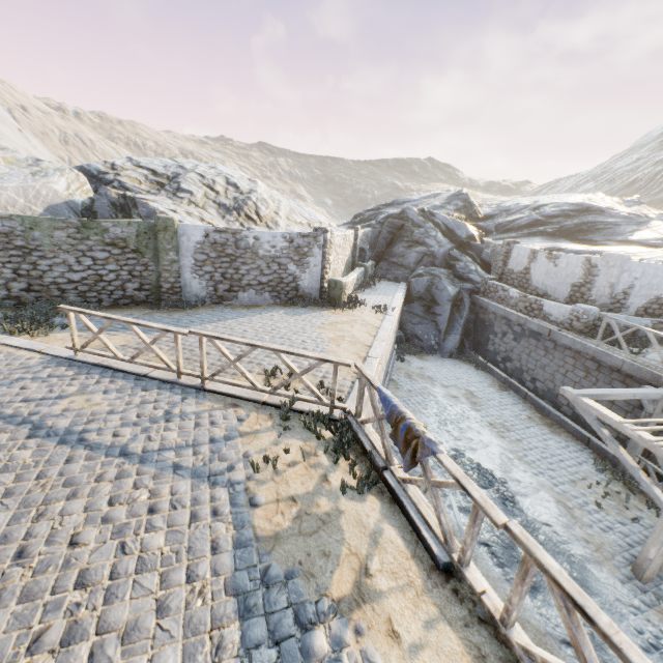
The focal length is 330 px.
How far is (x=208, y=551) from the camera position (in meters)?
3.80

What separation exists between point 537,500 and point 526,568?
801 cm

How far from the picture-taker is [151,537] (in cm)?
391

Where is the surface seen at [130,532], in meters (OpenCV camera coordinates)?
(-2.39, 2.39, 3.94)

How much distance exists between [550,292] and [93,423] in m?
17.7

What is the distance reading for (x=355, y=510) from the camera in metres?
4.50

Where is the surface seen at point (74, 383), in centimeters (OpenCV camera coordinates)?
(-537, 109, 691)

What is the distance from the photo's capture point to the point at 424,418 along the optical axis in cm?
1271

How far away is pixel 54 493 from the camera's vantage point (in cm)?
436

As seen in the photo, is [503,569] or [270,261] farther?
[270,261]

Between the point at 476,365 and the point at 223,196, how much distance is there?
57.4 feet

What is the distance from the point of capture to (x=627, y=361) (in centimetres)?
1094

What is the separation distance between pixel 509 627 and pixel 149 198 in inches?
673

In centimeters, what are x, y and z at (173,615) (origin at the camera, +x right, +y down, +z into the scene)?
(-152, 273, 318)

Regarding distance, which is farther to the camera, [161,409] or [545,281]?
[545,281]

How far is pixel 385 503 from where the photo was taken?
183 inches

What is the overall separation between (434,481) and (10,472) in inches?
227

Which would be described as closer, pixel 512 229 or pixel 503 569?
pixel 503 569

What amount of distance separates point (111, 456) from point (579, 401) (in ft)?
34.8

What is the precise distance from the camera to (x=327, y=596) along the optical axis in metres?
3.46

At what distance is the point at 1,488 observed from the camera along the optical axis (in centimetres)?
437

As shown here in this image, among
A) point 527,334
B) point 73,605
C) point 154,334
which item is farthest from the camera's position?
point 527,334

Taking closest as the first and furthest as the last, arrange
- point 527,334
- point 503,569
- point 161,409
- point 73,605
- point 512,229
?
1. point 73,605
2. point 161,409
3. point 503,569
4. point 527,334
5. point 512,229
